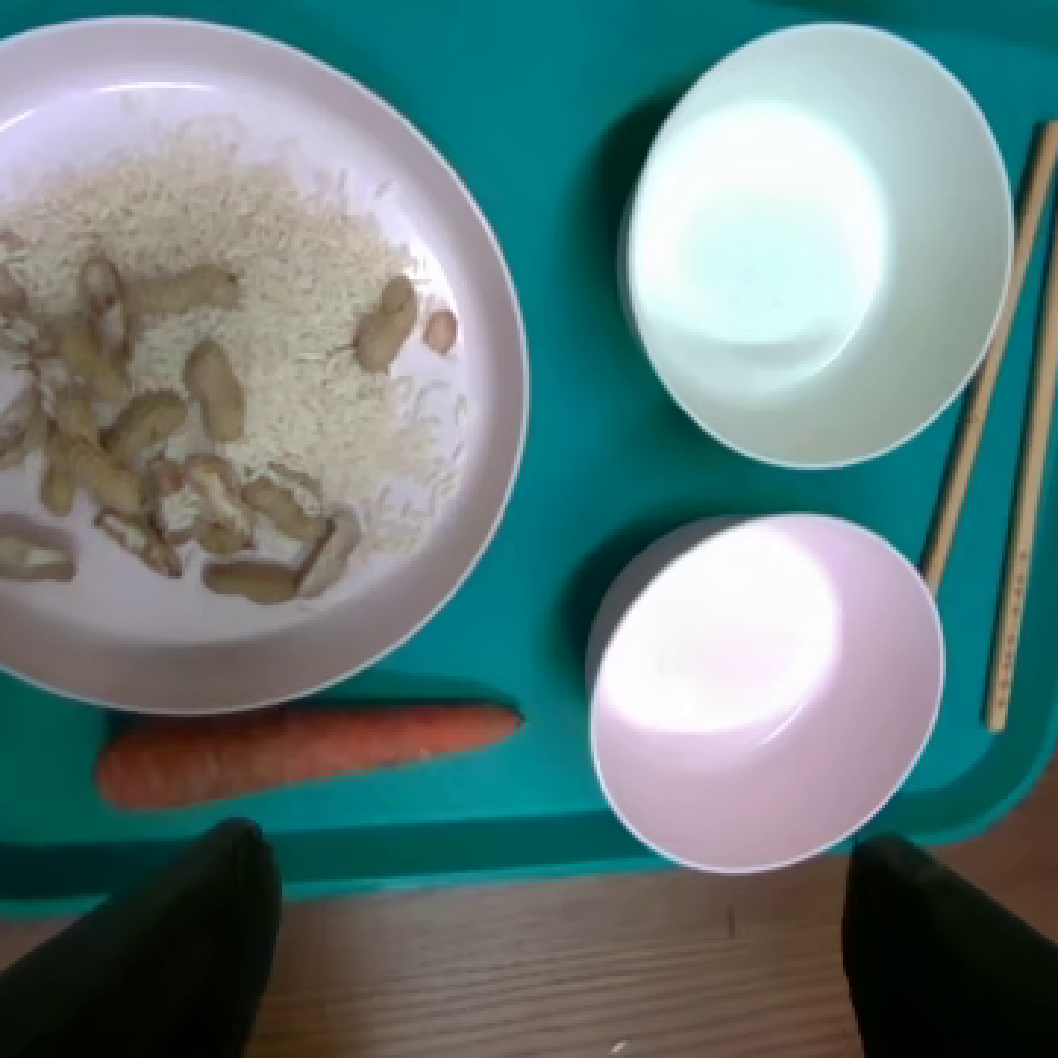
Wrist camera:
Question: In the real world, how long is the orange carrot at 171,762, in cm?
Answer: close to 12.7 cm

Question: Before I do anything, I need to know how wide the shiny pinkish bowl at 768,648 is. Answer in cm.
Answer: Probably around 11.5 cm.

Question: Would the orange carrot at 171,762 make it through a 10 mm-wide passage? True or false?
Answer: False.

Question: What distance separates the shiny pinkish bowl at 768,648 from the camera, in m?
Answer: Maybe 0.341 m.

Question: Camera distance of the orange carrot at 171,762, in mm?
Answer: It's roughly 275 mm from the lens.

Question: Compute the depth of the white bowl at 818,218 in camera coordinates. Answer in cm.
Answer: It's roughly 30.7 cm from the lens.

